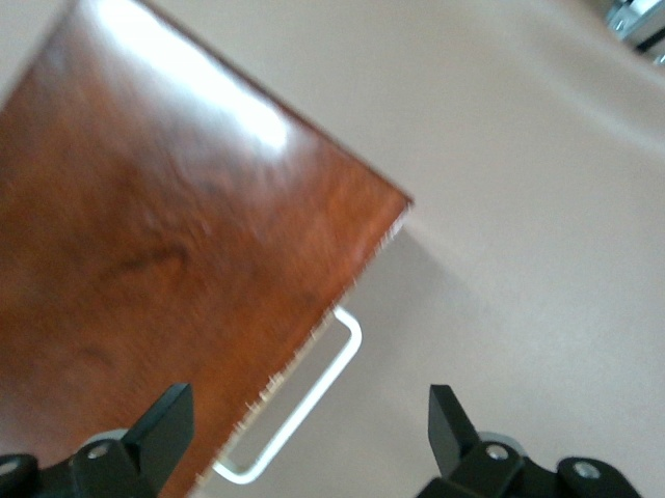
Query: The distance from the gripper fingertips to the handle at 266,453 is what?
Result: About 369 mm from the handle at 266,453.
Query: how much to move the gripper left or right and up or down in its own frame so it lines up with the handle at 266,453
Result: It's 73 mm left and 205 mm down.
